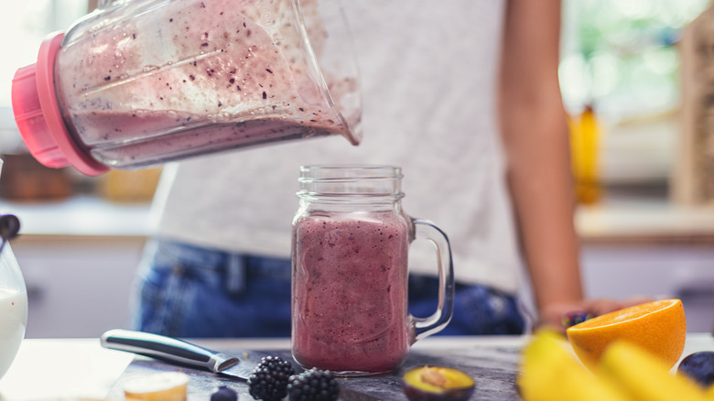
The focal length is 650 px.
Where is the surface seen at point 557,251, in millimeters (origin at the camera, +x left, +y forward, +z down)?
(-297, 962, 75)

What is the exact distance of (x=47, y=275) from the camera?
1.51 metres

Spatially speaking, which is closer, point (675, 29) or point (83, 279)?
point (83, 279)

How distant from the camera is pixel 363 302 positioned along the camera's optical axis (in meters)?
0.57

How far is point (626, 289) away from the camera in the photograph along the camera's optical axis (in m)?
1.61

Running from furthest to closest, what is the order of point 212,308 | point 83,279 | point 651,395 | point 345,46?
point 83,279 → point 212,308 → point 345,46 → point 651,395

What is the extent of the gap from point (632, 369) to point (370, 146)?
0.61 metres

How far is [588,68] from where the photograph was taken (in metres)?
2.46

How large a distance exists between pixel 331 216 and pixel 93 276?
112 centimetres

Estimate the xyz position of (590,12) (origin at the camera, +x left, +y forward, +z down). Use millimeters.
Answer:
(-886, 2465, -712)

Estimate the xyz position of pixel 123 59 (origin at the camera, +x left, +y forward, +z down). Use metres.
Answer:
(0.20, 0.55, -0.12)

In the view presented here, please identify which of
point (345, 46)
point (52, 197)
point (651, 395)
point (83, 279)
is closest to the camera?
point (651, 395)

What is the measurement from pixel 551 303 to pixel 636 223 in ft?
2.63

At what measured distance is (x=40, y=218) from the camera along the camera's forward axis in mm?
1612

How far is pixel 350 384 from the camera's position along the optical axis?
1.85ft

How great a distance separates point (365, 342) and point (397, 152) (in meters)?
0.42

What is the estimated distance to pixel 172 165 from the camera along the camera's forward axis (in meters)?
1.13

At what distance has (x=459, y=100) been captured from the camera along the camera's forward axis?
97cm

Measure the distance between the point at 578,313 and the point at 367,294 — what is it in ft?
0.89

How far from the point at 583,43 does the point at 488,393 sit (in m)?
2.19

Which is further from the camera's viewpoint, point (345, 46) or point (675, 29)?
point (675, 29)

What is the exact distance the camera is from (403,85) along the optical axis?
945 millimetres

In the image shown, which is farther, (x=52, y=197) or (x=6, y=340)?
(x=52, y=197)
